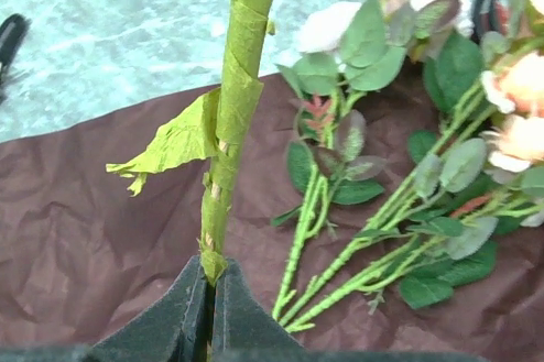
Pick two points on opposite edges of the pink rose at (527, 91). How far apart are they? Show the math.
Physical size ≈ 3.7 cm
Edge pixels: (516, 63), (538, 115)
Apparent size = √((538 - 516)² + (115 - 63)²) = 56 px
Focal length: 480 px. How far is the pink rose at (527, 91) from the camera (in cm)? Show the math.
Depth = focal length × physical size / apparent size = 480 × 3.7 / 56 = 31.7 cm
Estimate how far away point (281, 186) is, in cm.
37.8
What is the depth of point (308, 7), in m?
0.414
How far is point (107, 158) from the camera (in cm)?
38.0
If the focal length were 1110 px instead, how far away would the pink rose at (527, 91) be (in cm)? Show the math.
Depth = focal length × physical size / apparent size = 1110 × 3.7 / 56 = 73.3 cm
